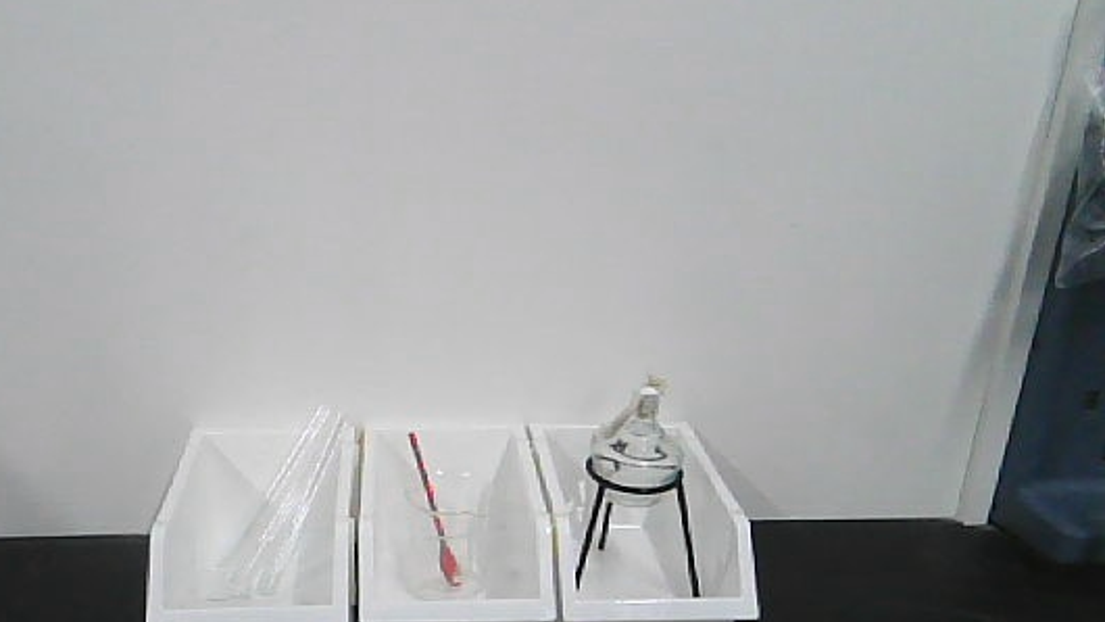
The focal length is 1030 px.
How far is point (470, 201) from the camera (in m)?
0.90
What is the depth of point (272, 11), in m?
0.83
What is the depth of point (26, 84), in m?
0.85
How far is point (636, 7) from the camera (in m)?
0.84
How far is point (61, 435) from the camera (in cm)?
97.3
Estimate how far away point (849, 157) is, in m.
0.90
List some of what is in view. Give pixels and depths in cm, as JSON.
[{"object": "clear glass tubes", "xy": [288, 504], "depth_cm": 97.2}]
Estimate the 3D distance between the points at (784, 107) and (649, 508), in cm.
38.6
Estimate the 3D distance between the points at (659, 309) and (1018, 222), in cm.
32.8
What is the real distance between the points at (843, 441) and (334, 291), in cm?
51.8
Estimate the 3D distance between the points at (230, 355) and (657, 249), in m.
0.40
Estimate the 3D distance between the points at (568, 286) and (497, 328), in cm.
7.5
